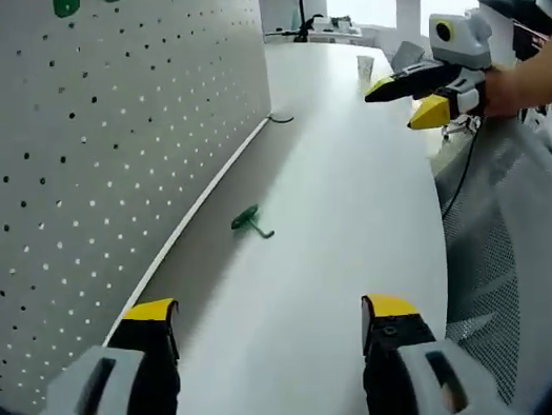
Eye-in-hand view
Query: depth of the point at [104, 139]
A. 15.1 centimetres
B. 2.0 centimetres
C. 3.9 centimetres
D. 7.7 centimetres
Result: A
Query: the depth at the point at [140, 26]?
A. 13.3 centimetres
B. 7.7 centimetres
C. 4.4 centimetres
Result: A
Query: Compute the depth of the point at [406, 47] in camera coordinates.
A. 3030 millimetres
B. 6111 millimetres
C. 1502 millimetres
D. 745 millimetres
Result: D
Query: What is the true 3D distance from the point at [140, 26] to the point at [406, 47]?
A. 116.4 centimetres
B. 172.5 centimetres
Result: A
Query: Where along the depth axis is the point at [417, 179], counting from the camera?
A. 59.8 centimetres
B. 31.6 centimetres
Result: B
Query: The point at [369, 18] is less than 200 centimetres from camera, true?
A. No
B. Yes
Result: A
